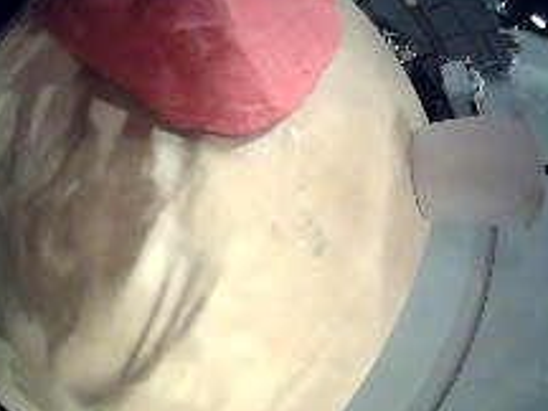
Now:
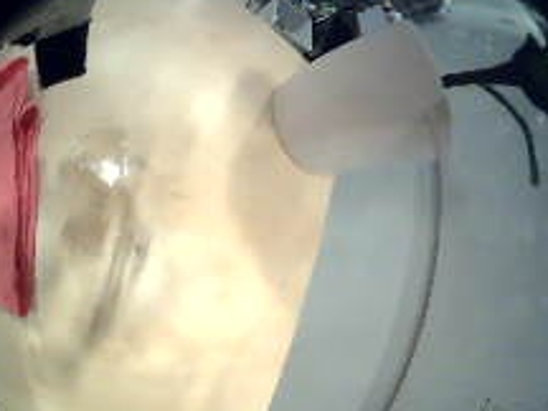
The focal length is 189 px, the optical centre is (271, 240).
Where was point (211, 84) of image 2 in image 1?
[378, 114]
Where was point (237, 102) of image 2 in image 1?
[391, 137]
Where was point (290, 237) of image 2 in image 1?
[402, 265]
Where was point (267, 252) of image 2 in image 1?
[389, 275]
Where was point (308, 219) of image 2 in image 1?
[413, 252]
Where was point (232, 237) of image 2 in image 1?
[375, 255]
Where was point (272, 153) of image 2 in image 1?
[405, 188]
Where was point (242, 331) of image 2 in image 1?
[354, 346]
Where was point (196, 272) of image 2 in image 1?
[349, 282]
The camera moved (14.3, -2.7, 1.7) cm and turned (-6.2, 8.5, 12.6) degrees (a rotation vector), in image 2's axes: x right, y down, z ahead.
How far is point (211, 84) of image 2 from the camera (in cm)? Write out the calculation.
Same point in image 1: (378, 114)
Lens distortion: too large to triangulate
Depth by eye ≈ 18.3 cm
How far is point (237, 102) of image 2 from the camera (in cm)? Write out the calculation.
Same point in image 1: (391, 137)
Lens distortion: too large to triangulate
Depth by eye ≈ 20.7 cm
